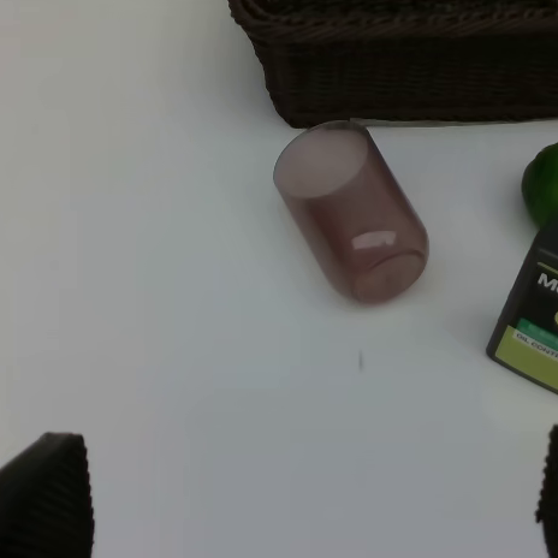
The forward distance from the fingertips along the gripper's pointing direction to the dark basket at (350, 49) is 0.379 m.
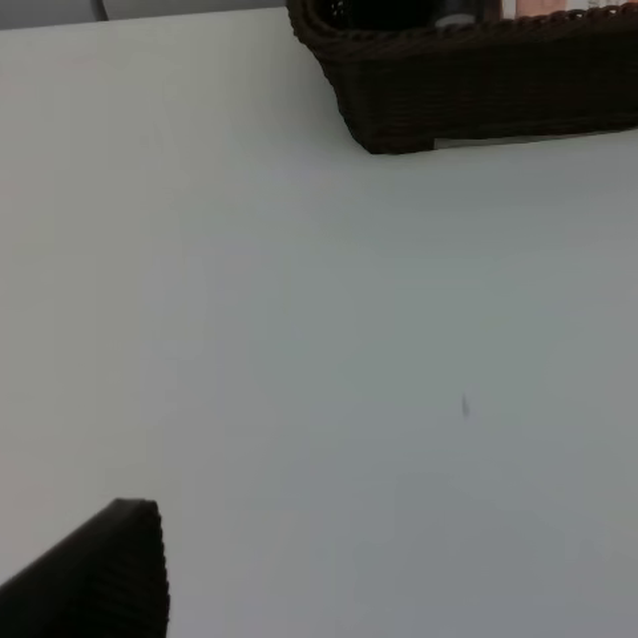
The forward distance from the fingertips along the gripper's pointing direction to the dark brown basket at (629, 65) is 0.402 m.
